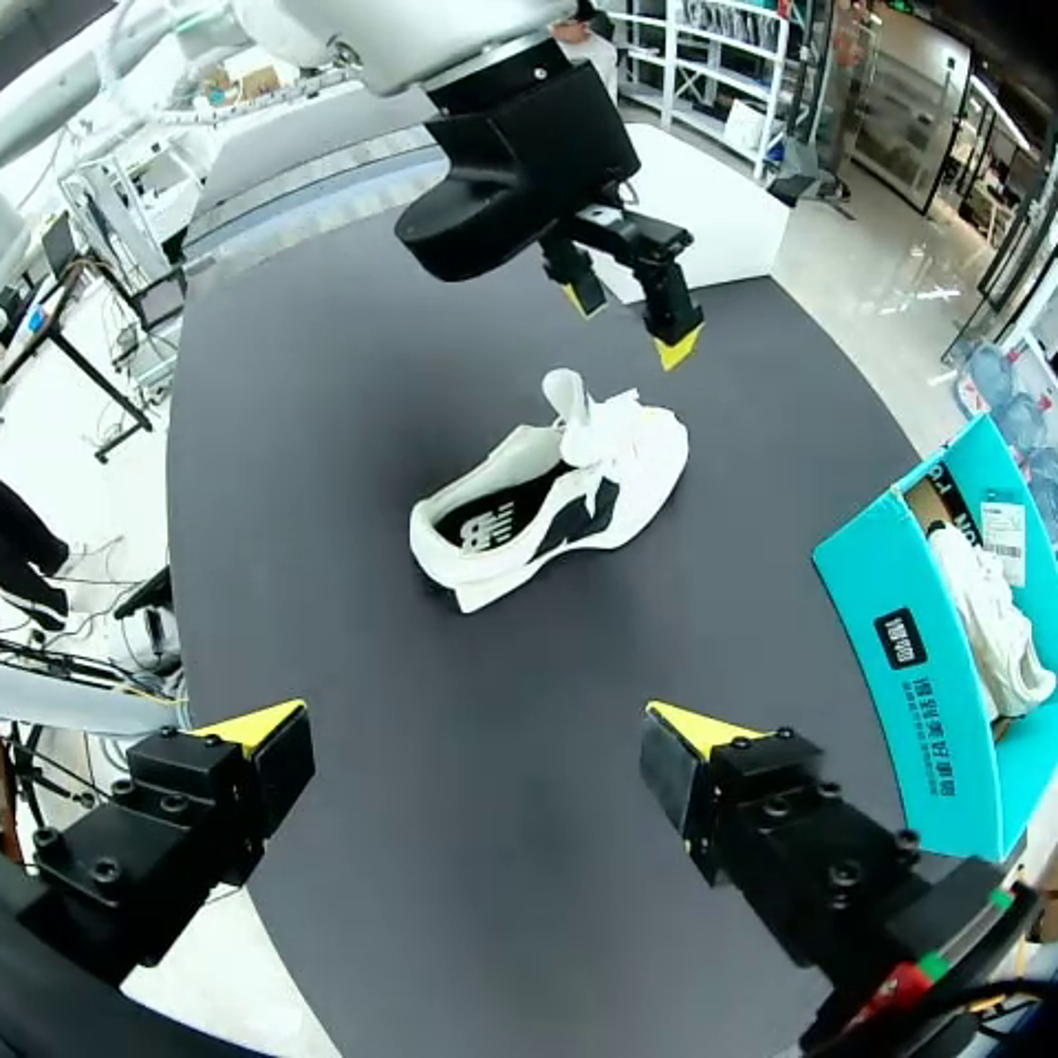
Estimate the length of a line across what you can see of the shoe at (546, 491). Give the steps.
Real span ≈ 13.2 cm
Edges: (501, 445), (602, 547)
Span in the image = √((602 - 501)² + (547 - 445)²) = 144 px
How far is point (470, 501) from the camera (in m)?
0.414
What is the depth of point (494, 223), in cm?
15.2
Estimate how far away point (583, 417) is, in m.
0.321
